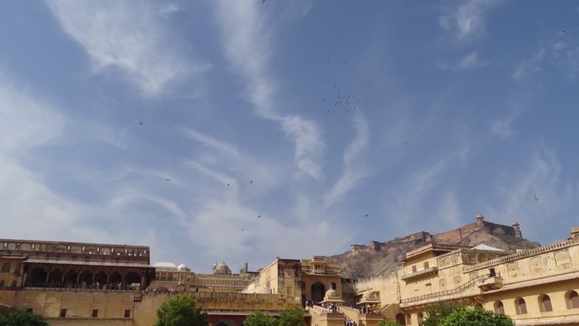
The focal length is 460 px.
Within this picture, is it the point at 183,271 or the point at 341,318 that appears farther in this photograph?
the point at 183,271

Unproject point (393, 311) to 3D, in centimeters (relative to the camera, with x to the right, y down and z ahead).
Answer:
(916, 1316, 4104)

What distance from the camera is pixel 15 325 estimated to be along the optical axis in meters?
30.5

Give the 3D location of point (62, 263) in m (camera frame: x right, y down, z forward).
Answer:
(-21.27, 9.43, 43.31)

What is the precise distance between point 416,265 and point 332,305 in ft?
30.8

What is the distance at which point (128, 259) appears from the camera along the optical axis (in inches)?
1828

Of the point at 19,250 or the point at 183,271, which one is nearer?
the point at 19,250

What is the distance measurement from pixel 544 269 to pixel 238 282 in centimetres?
5114

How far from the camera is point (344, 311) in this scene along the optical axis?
40.5 meters

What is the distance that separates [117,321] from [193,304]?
9.88 metres

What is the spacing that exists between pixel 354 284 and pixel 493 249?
21102 millimetres

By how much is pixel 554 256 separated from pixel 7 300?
4212cm

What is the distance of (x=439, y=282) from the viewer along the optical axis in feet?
131

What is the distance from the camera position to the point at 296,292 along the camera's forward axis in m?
48.6

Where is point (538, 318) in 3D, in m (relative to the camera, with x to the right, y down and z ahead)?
(15.06, 9.44, 28.19)

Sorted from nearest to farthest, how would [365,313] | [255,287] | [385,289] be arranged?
[365,313], [385,289], [255,287]

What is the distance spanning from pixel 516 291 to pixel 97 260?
37.1 meters

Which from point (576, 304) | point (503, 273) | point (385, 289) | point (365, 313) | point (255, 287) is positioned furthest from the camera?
point (255, 287)

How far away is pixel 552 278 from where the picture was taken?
27540 mm

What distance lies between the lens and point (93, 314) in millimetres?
40214

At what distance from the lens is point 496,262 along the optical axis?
33.3 m

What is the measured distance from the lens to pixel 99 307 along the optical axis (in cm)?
4059

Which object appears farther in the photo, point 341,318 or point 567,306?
point 341,318
